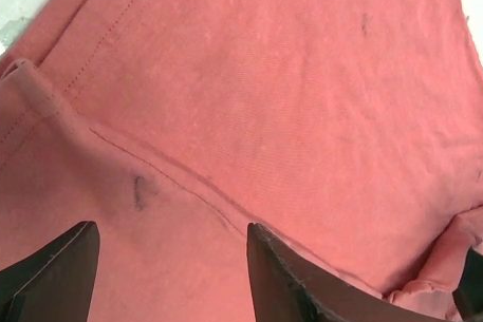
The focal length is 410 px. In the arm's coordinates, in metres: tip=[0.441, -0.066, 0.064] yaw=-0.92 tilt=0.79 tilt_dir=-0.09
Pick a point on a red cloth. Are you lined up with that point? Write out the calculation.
Red cloth: pixel (240, 64)
Spot straight below the gripper: (115, 192)
Offset right in the picture ≈ 0.075 m
Offset up in the picture ≈ 0.054 m
Picture right, in the arm's axes = (cos(yaw), sin(yaw)) = (cos(-0.92), sin(-0.92)) = (0.606, -0.796)
Picture up, in the arm's axes = (-sin(yaw), cos(yaw)) = (0.796, 0.606)
Move = offset right × picture right + offset up × picture up = 0.075 × (0.606, -0.796) + 0.054 × (0.796, 0.606) = (0.088, -0.027) m
Goal = tip + move = (0.441, -0.066) + (0.088, -0.027) = (0.529, -0.093) m
Distance to move = √(0.088² + (-0.027)²) = 0.092 m
Lined up (within 0.02 m)? 0.092 ≥ 0.02, so no
